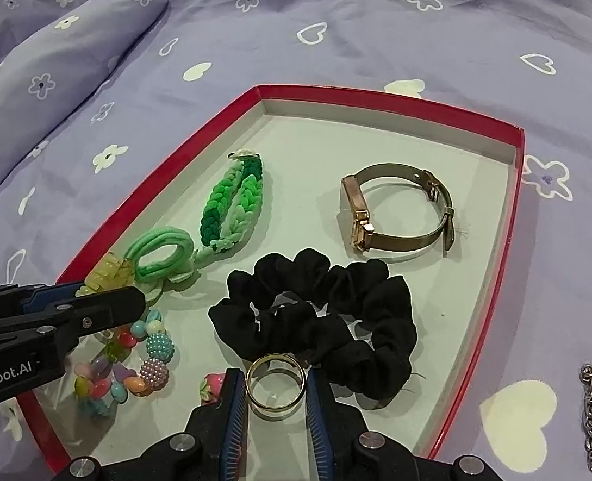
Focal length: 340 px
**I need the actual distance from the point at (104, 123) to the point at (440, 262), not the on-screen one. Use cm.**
~40.8 cm

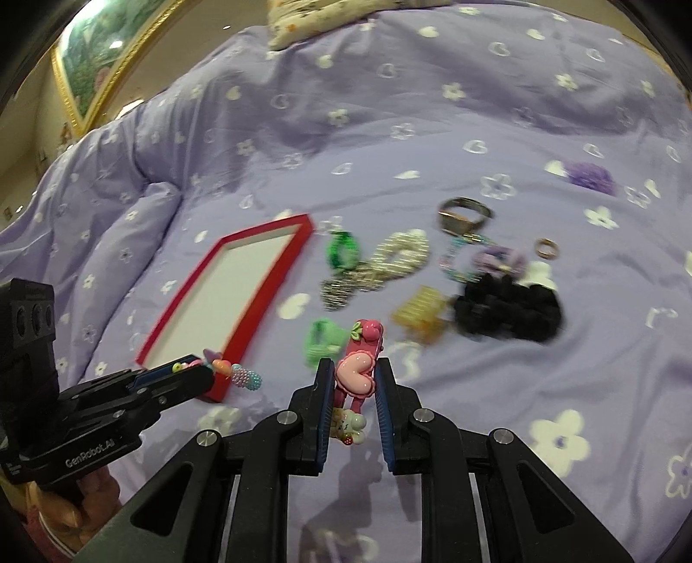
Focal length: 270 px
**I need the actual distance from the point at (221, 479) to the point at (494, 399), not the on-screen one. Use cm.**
~15.5 cm

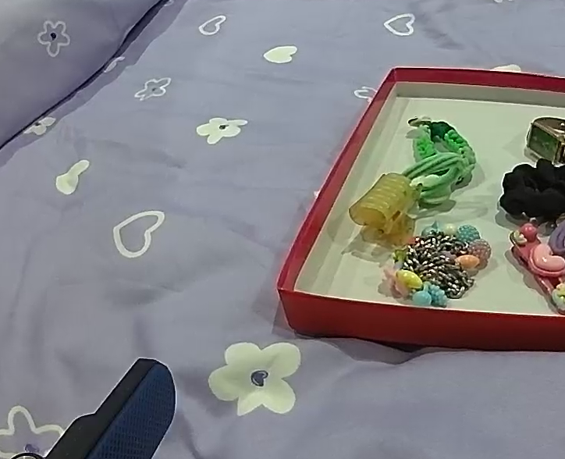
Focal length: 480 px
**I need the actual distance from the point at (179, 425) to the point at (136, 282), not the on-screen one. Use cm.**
~10.0 cm

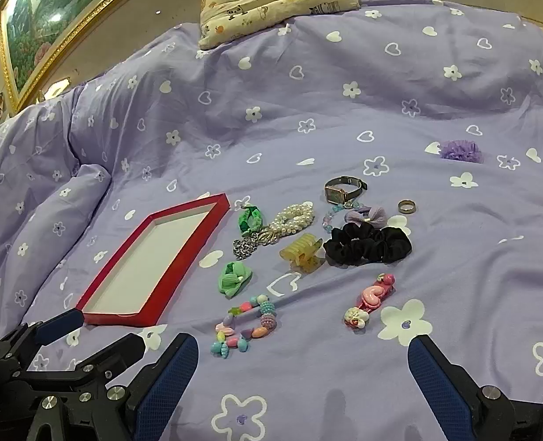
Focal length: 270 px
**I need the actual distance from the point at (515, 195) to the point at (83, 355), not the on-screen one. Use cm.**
~63.3 cm

